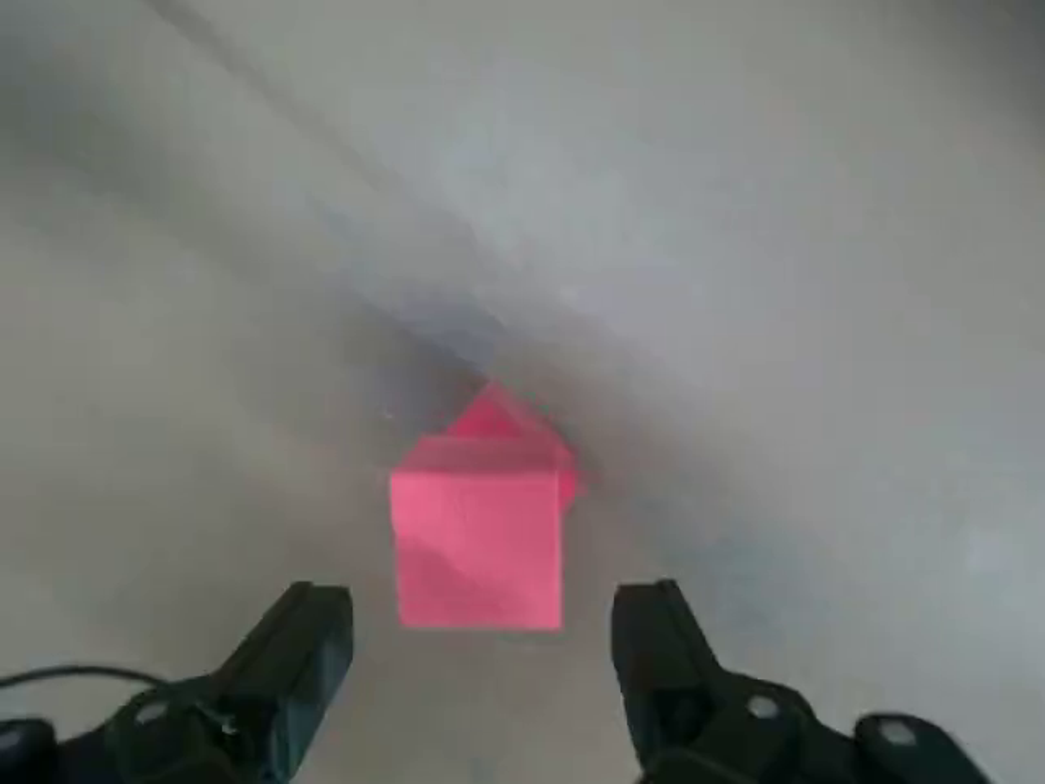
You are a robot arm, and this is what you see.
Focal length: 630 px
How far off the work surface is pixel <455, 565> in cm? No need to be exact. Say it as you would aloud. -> Thirteen centimetres.
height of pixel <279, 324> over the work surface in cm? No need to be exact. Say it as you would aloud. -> Zero centimetres.
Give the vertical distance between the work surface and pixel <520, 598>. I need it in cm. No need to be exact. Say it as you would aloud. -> Thirteen centimetres.
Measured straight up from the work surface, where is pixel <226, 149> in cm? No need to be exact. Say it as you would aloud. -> Zero centimetres.
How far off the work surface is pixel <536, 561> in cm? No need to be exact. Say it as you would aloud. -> Thirteen centimetres.
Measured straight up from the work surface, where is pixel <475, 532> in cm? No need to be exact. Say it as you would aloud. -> Thirteen centimetres.
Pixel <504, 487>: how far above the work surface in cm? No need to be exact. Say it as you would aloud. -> Thirteen centimetres.
